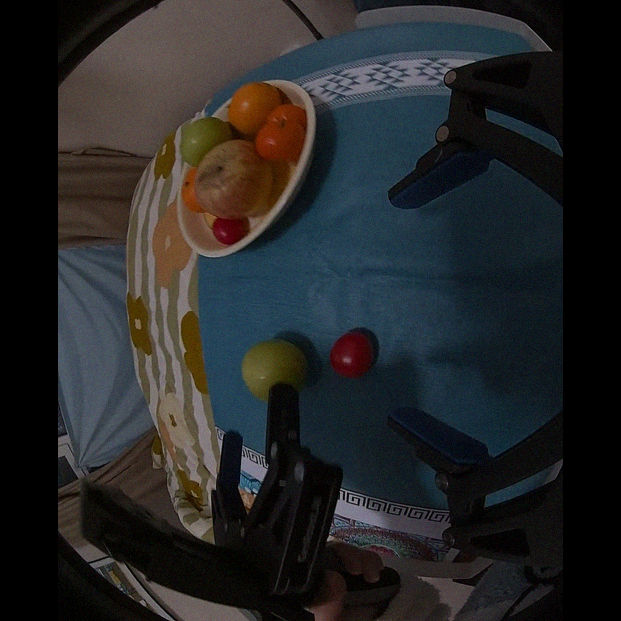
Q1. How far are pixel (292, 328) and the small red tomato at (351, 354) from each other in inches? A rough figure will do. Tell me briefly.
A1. roughly 3 inches

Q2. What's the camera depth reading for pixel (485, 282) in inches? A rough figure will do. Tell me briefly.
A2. 5 inches from the camera.

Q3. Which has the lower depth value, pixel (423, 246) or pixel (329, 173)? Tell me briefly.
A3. Going with pixel (423, 246).

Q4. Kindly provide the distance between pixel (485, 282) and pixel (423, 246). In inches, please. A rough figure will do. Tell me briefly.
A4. Straight line: 2 inches.

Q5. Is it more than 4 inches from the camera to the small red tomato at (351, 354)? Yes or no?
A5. yes

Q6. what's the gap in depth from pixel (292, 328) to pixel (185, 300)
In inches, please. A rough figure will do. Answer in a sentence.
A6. Pixel (185, 300) is 15 inches farther back.

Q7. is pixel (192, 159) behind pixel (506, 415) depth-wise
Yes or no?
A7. yes

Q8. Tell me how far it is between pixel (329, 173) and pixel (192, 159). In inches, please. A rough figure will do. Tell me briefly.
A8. Straight line: 5 inches.

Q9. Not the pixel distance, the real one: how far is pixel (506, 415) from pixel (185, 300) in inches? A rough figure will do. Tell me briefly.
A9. 29 inches

